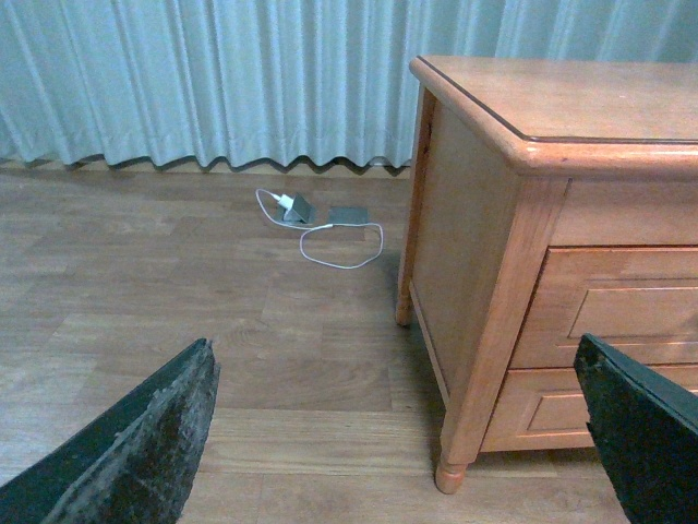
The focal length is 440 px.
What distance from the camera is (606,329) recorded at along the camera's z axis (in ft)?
1.405

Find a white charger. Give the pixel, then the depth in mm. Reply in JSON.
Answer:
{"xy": [292, 206], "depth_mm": 1304}

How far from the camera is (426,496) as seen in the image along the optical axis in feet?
2.009

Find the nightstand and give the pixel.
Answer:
(567, 109)

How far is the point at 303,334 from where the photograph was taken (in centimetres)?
89.6

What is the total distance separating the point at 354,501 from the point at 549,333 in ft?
1.211

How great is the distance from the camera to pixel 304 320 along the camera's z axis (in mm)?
931

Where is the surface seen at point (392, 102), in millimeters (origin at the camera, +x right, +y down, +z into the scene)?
(150, -569, 1490)

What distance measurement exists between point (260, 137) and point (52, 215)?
0.692 metres

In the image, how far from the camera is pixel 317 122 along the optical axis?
4.967 feet

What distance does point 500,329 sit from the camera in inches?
16.44

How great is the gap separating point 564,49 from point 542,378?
130.8 cm

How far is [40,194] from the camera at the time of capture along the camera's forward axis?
1371 mm

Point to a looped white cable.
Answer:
(344, 243)

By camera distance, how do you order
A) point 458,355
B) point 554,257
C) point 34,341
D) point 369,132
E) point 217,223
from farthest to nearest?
point 369,132 → point 217,223 → point 34,341 → point 458,355 → point 554,257

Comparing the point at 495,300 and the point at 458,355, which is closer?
the point at 495,300

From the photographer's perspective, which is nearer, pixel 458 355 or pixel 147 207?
pixel 458 355

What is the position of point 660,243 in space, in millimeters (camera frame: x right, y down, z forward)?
(270, -21, 373)

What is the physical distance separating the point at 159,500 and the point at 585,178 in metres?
0.348

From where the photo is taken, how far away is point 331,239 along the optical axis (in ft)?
4.011
